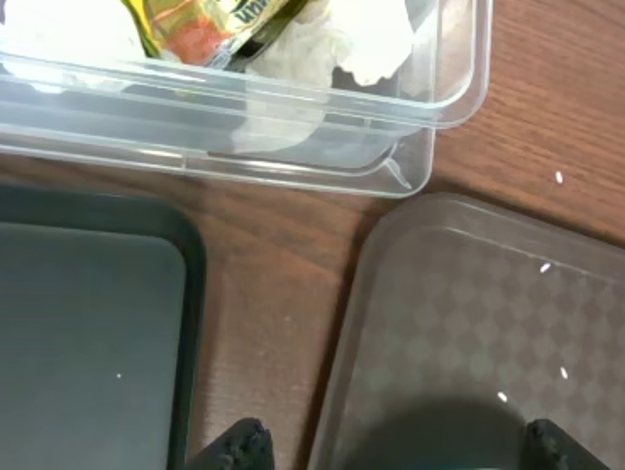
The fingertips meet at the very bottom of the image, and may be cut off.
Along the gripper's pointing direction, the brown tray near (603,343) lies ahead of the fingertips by 7.3 in.
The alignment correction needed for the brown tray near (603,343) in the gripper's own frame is 4.7 in to the right and 4.3 in down.
